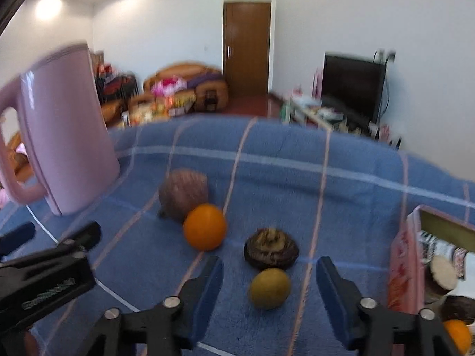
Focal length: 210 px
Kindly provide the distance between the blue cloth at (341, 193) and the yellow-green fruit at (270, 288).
Roughly 114 mm.
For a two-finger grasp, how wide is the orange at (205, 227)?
Roughly 35 mm.
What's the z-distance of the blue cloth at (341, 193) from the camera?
Roughly 194 mm.
